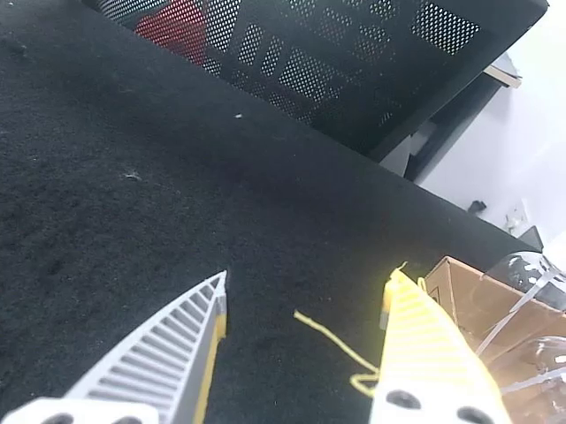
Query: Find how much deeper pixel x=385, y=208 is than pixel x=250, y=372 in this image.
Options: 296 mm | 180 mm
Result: 180 mm
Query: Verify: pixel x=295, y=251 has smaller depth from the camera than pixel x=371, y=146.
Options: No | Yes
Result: Yes
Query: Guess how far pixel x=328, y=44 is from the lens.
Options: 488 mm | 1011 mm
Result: 488 mm
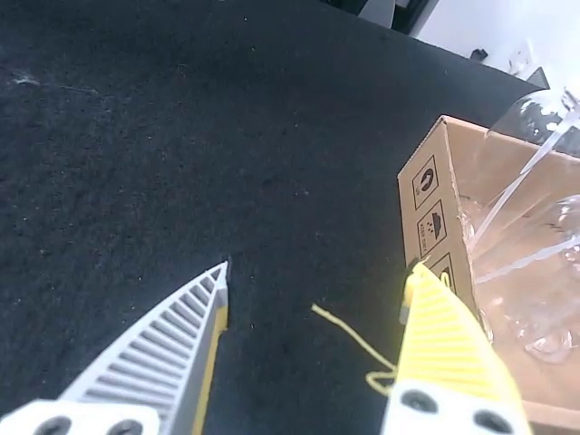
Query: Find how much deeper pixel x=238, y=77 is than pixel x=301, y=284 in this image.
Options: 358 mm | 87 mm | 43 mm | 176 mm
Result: 87 mm
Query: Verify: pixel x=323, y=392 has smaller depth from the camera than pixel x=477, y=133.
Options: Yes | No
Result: Yes
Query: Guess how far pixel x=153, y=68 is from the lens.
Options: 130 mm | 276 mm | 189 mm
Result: 276 mm
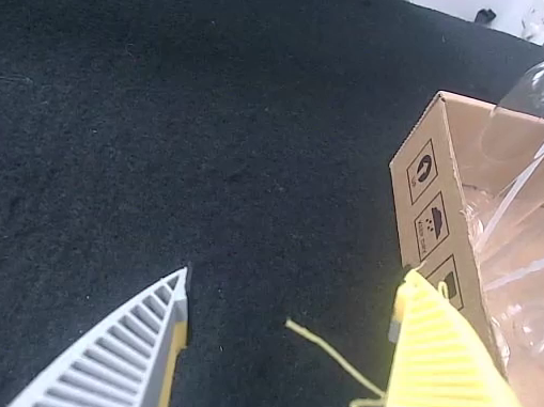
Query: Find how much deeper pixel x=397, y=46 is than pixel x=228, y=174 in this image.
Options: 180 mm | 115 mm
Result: 115 mm
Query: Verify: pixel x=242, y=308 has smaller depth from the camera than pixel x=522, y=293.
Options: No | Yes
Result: Yes
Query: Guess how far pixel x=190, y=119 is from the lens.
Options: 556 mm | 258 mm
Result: 258 mm
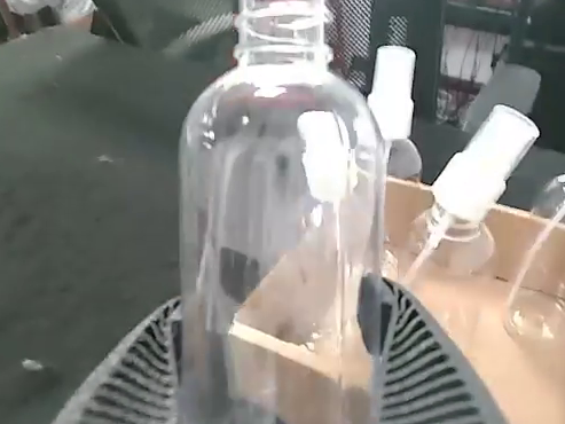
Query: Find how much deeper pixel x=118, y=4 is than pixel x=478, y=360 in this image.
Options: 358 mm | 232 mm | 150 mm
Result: 358 mm
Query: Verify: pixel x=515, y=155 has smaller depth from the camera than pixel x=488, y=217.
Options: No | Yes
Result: Yes
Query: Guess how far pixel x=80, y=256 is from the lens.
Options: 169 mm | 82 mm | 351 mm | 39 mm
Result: 351 mm
